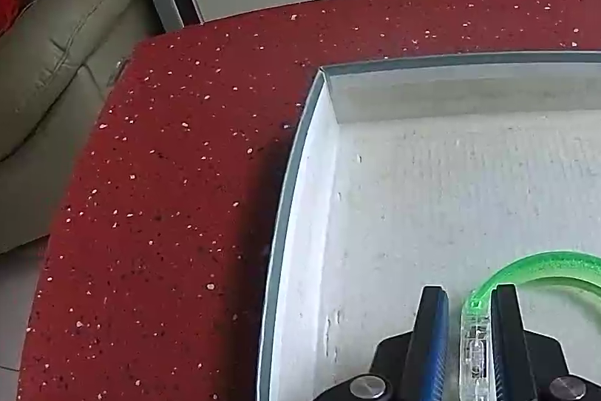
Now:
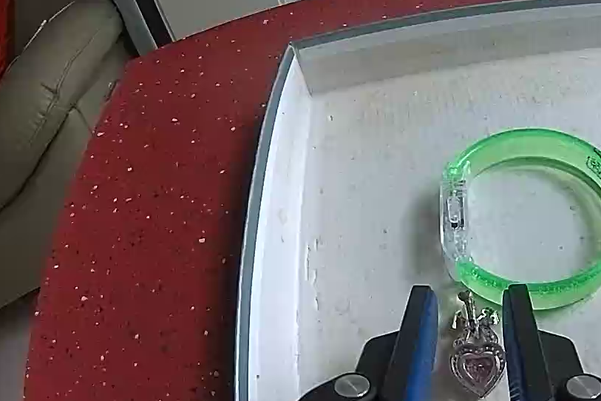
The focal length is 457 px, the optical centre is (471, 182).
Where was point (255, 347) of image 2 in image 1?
out of view
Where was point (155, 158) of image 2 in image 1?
[160, 171]
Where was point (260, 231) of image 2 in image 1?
[280, 316]
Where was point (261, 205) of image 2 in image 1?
[281, 284]
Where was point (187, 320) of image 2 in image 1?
[192, 377]
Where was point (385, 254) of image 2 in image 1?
hidden
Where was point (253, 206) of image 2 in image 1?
[273, 288]
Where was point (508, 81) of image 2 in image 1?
[560, 142]
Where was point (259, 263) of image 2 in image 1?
[278, 355]
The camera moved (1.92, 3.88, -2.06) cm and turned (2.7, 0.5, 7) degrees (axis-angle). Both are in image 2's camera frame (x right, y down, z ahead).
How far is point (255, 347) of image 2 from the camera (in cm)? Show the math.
Match in image 1: out of view, so can't triangulate
Depth ≈ 12.2 cm
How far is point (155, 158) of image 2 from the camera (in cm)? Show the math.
Match in image 1: (160, 171)
Lens distortion: too large to triangulate
Depth ≈ 22.8 cm
